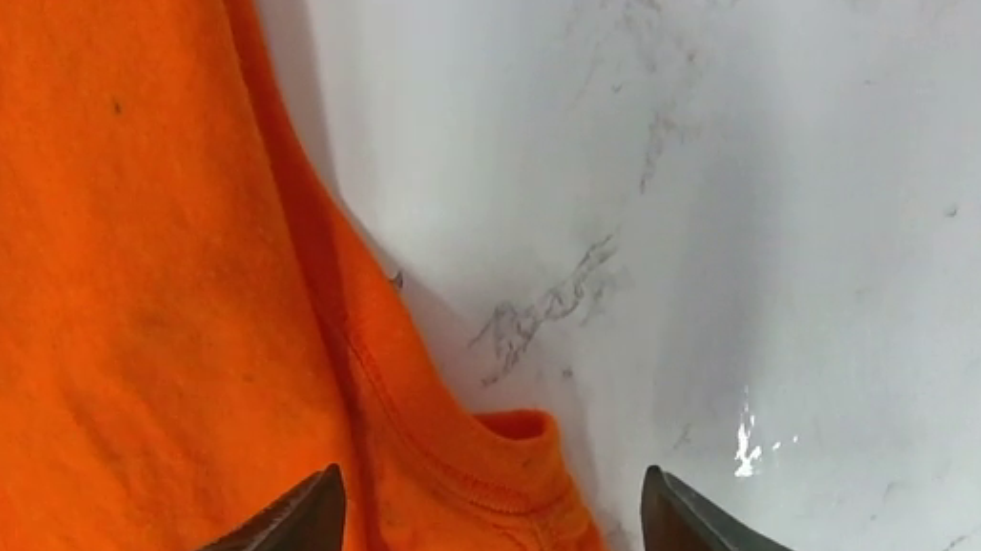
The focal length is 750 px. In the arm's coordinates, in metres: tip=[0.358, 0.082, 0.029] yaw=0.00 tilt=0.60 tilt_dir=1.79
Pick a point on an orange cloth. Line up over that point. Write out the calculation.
Orange cloth: pixel (149, 328)
Spot straight below the gripper: (495, 478)
Error right in the picture: about -0.066 m
Error up in the picture: about 0.032 m
Picture right, in the arm's axes = (cos(yaw), sin(yaw)) = (cos(0.00), sin(0.00)) = (1.000, 0.000)
Picture up, in the arm's axes = (-sin(yaw), cos(yaw)) = (0.000, 1.000)
Move = error right * picture right + error up * picture up = -0.066 * (1.000, 0.000) + 0.032 * (0.000, 1.000) = (-0.066, 0.032) m
New position = tip + move = (0.358, 0.082) + (-0.066, 0.032) = (0.292, 0.114) m
Length of the move = sqrt((-0.066)^2 + 0.032^2) = 0.073 m
Lined up to begin with (within 0.02 m)? 0.073 >= 0.02, so no
